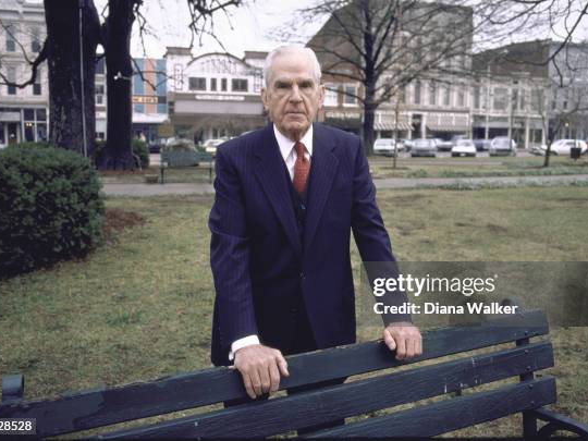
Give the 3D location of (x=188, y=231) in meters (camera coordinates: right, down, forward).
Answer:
(-1.69, 0.18, 9.60)

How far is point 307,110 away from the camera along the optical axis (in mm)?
2230

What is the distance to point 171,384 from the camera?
183 centimetres

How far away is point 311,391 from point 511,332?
3.17 feet

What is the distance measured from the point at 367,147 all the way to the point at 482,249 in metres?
25.6

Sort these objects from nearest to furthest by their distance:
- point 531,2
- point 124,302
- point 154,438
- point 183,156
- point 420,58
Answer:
point 154,438, point 124,302, point 531,2, point 183,156, point 420,58

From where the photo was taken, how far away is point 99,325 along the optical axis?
5.30 metres

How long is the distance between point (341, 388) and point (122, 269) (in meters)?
5.61

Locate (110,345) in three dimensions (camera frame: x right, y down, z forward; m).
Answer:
(-1.48, 1.01, 4.81)

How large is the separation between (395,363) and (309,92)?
1055mm

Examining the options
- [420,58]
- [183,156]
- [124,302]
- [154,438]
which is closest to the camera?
[154,438]

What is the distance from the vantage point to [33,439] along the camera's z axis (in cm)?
169

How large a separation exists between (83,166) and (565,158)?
34.7m

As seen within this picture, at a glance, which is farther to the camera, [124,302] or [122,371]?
[124,302]

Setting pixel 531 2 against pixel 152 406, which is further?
pixel 531 2

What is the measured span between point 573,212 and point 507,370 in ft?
33.9

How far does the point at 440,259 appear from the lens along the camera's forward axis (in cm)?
765

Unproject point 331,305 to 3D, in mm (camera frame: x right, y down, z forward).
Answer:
(148, 334, 2340)

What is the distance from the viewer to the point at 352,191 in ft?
7.75

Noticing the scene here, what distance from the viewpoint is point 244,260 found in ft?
7.16

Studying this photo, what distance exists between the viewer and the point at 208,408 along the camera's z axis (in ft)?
12.8

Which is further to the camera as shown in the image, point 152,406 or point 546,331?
point 546,331

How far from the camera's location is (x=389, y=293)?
227cm
